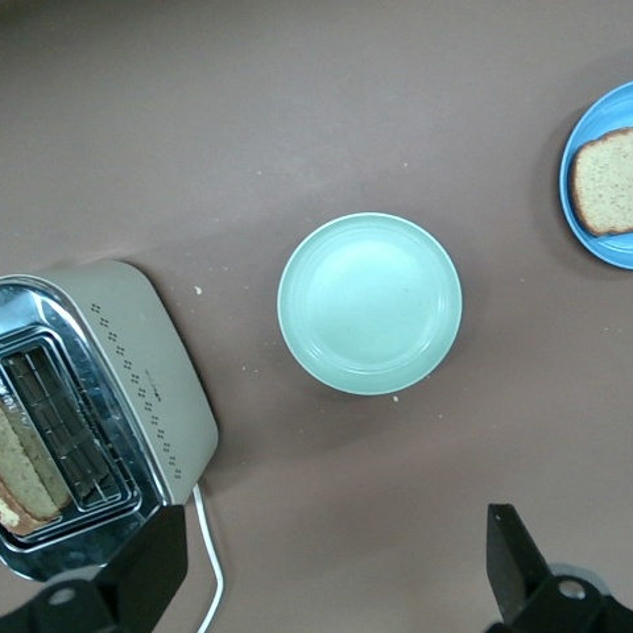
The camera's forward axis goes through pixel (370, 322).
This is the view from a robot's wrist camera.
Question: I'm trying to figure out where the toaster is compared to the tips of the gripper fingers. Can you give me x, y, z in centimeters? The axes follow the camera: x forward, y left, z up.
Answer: (26.6, 24.4, -1.3)

